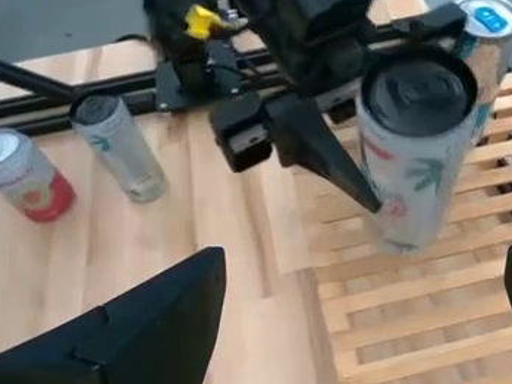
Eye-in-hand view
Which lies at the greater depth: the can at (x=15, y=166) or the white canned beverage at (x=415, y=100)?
the can
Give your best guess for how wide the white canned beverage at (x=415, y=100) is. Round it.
approximately 0.06 meters
